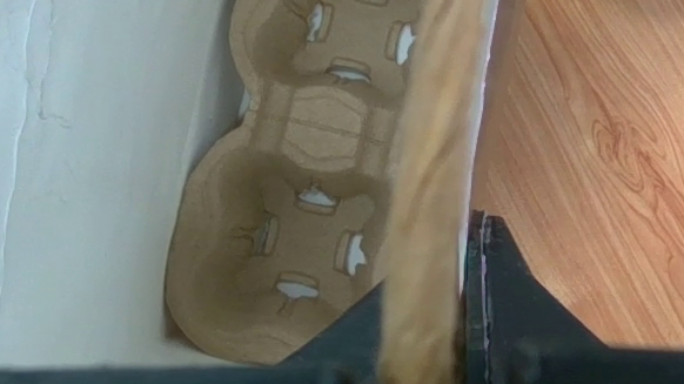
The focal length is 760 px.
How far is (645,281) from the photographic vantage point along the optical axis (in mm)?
400

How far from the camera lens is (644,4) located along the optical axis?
0.398 metres

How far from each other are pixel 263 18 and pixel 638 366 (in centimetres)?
31.9

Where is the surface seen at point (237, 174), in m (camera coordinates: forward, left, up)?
(0.348, 0.044, 0.008)

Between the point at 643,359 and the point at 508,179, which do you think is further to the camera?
the point at 508,179

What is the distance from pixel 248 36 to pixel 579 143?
0.185 metres

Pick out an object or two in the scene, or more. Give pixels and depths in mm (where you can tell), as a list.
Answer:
- twine handle (442, 76)
- pulp cup carrier (310, 147): 345 mm

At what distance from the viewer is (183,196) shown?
1.167ft

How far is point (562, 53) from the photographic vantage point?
39.8cm

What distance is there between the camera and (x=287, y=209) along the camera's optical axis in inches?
14.08

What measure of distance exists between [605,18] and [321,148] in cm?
18.0

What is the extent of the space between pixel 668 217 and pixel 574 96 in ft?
0.281

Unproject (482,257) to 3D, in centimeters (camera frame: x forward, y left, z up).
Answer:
(11.6, -2.2, -1.0)

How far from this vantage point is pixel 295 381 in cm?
3.6

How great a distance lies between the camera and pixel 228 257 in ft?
1.165

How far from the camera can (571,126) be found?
399mm
